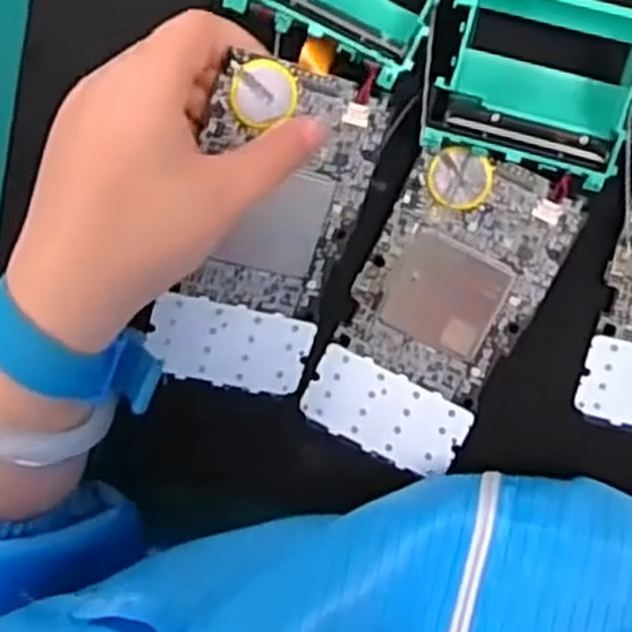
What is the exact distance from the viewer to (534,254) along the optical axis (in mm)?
342

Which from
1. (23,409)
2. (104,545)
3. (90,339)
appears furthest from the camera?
(104,545)

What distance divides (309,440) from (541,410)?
95mm

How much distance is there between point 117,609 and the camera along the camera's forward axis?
0.987 ft

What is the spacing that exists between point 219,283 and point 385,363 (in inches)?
2.96

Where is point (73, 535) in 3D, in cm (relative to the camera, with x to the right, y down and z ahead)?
(-9.3, 8.4, 34.2)

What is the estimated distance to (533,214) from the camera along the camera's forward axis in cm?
33.8

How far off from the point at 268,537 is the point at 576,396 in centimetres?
13.7

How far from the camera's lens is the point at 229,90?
1.028 ft

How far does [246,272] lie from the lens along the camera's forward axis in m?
0.345

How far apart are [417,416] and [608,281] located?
0.093 m

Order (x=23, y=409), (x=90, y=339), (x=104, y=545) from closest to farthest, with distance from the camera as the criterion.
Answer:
(x=90, y=339) < (x=23, y=409) < (x=104, y=545)

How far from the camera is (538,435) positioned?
14.31 inches

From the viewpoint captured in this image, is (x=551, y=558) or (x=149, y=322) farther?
(x=149, y=322)

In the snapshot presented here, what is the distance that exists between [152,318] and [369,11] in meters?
0.145

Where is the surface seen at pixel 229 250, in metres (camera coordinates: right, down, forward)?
(-0.033, -0.025, 0.340)

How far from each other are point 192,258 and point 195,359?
0.234ft

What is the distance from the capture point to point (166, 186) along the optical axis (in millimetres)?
281

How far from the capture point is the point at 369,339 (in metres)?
0.359

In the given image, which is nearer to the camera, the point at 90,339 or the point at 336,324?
the point at 90,339

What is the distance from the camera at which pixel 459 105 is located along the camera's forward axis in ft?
1.073

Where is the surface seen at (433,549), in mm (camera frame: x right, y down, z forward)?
(40, 79, 304)

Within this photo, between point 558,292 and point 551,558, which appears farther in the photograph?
point 558,292
